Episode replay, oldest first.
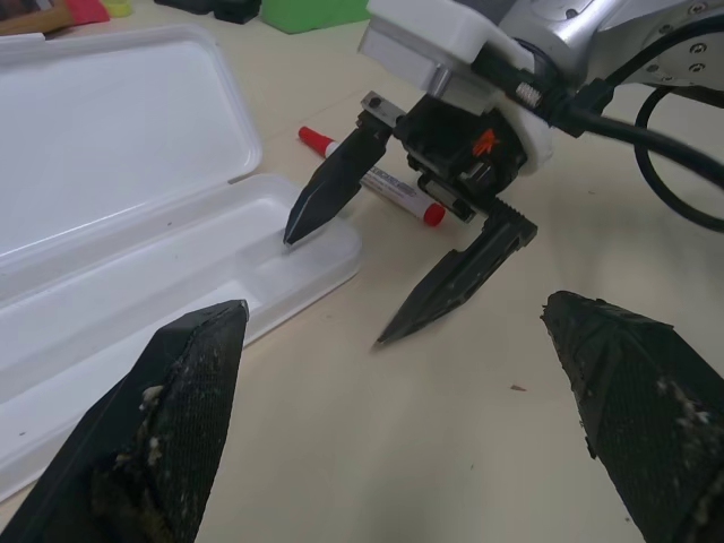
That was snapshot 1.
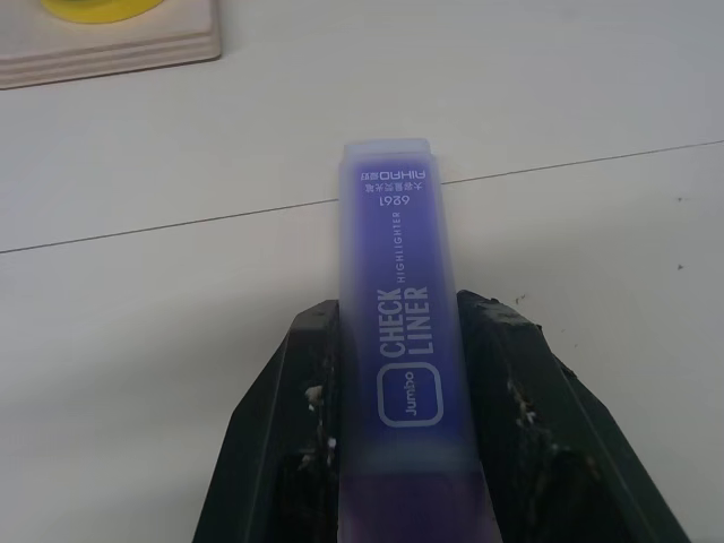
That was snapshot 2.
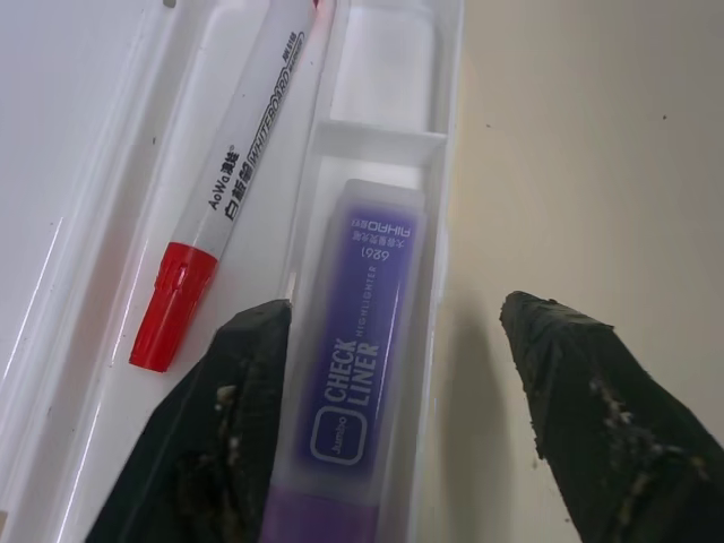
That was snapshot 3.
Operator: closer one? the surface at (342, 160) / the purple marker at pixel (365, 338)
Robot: the purple marker at pixel (365, 338)
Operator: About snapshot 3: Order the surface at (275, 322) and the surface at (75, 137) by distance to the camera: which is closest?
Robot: the surface at (275, 322)
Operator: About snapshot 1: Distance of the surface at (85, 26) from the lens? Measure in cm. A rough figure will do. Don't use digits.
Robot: fifty centimetres
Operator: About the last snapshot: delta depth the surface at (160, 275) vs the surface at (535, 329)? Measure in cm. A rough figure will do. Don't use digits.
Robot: four centimetres
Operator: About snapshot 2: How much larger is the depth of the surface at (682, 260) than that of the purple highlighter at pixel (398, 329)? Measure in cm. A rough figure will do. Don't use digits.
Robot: four centimetres
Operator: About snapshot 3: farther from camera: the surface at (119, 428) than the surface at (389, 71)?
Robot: no
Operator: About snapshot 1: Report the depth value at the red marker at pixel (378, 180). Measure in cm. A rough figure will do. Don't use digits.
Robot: thirty-two centimetres
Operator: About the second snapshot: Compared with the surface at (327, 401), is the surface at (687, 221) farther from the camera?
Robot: yes
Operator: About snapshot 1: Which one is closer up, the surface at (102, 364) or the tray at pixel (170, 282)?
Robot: the surface at (102, 364)
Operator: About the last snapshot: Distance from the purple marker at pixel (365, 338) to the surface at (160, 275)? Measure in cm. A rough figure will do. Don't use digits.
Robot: six centimetres
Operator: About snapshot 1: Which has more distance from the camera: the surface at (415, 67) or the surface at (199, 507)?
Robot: the surface at (415, 67)
